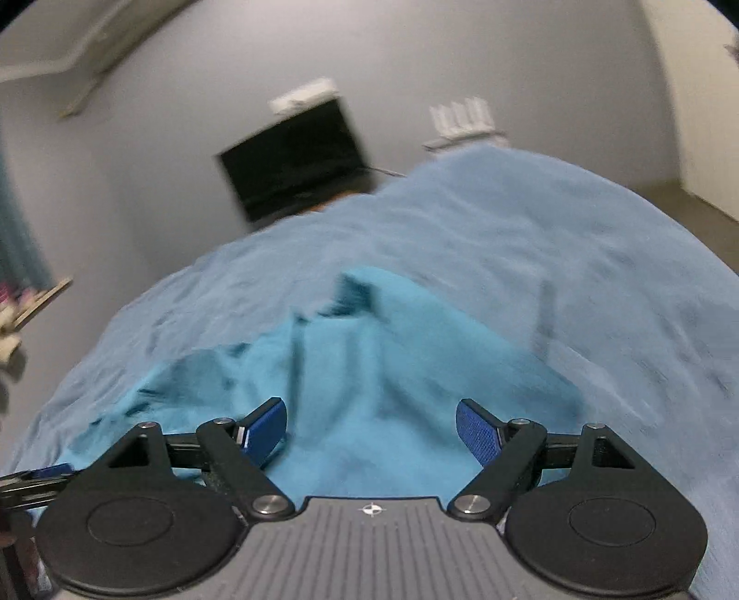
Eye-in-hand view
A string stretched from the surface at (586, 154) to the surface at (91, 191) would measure 3.48 m.
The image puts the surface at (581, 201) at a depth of 0.51 m.
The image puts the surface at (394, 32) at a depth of 1.48 m.
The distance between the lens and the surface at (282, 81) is 1.63 m.
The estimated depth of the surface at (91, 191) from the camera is 1.77 m.
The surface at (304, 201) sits 1.94 m from the camera.
